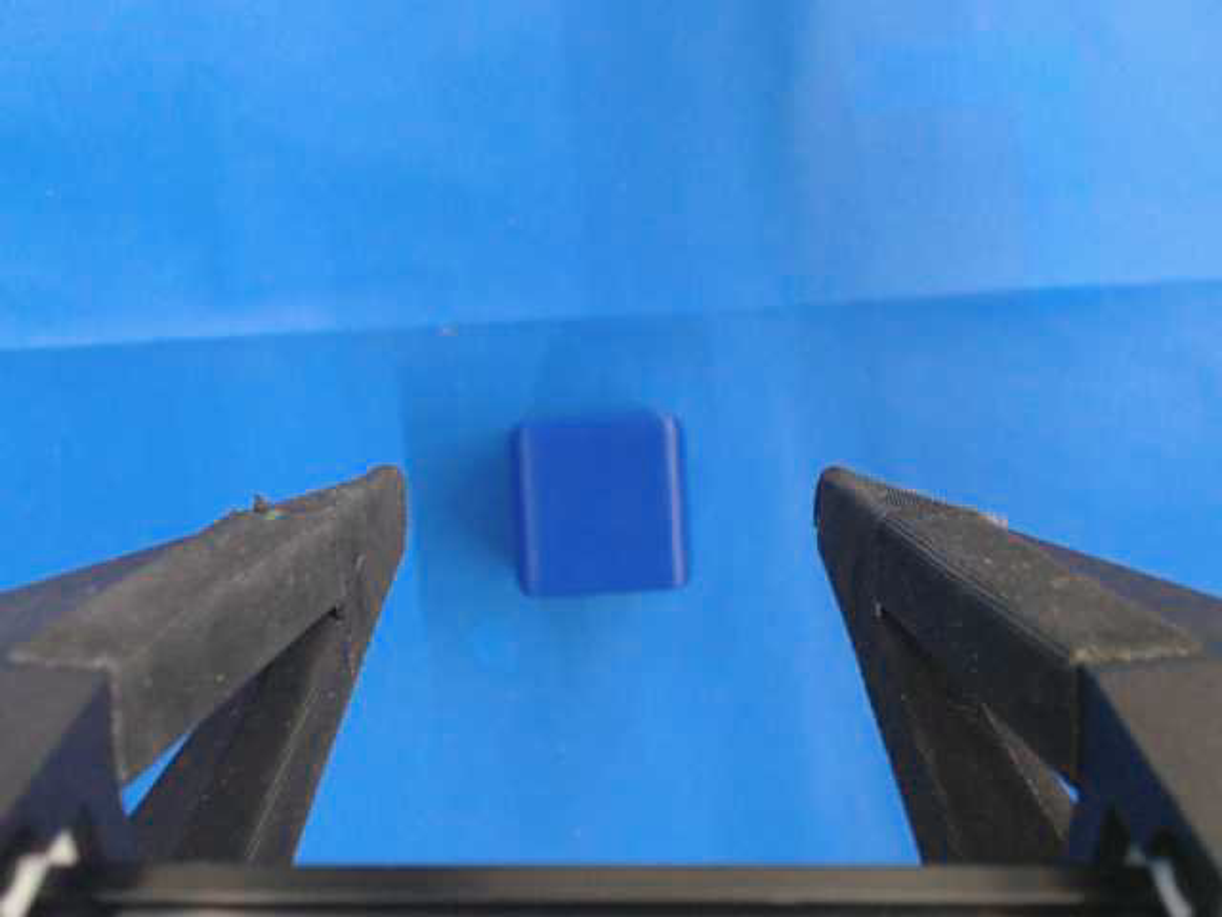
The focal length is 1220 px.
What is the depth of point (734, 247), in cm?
31.8
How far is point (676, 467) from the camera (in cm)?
28.3
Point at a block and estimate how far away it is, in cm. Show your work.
Pixel: (596, 501)
Opposite edges: (594, 417), (604, 592)
Apparent size = √((604 - 594)² + (592 - 417)²) = 175 px
Actual size ≈ 4.1 cm
Depth = focal length · actual size / apparent size = 1220 · 4.1 / 175 = 28.6 cm
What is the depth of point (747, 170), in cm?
31.7
